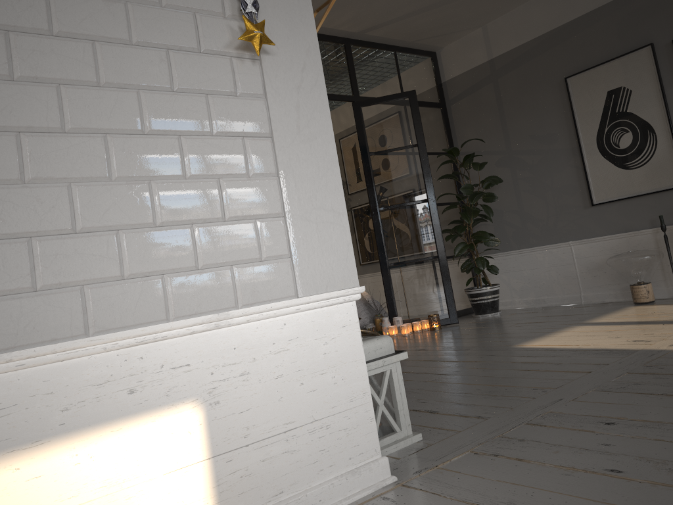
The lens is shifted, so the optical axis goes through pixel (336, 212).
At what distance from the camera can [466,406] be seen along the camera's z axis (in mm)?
2498

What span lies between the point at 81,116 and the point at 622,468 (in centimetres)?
168

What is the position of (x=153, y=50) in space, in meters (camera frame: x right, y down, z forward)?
(-0.48, -0.43, 1.54)

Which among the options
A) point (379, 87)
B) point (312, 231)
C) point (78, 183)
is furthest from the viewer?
point (379, 87)

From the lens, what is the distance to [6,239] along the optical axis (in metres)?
1.26

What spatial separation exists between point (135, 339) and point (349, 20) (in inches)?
184

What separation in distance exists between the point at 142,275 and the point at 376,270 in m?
6.49

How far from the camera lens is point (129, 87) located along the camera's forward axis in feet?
4.87

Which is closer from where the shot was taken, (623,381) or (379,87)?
(623,381)

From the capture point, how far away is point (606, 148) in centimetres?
523

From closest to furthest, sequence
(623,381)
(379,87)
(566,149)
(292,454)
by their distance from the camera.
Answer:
(292,454) → (623,381) → (566,149) → (379,87)

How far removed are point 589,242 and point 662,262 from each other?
652 mm

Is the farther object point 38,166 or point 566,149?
point 566,149

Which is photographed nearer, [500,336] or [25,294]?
[25,294]

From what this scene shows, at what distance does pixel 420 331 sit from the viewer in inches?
211

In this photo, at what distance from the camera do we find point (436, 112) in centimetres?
657

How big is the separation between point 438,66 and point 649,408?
5.24 m

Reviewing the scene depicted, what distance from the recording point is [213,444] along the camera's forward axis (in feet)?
4.81

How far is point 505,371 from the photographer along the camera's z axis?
307 cm

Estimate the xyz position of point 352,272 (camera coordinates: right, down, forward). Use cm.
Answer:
(5, 19, 181)

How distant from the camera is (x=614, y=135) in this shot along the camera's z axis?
5166mm

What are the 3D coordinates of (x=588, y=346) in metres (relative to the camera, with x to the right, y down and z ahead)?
(1.47, 0.78, 3.38)

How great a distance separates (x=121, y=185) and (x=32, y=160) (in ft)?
0.66
